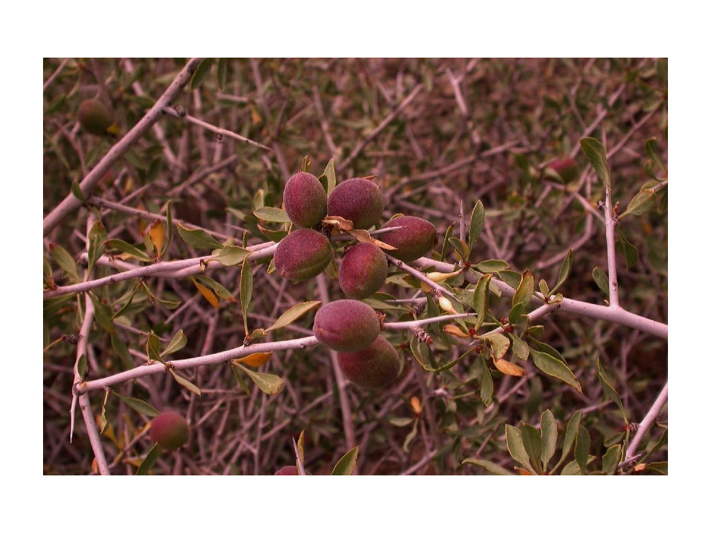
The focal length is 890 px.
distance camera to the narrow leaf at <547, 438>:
20.7 cm
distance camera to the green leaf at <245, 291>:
20.5 cm
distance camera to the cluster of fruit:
18.6 cm
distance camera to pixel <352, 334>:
18.1 cm
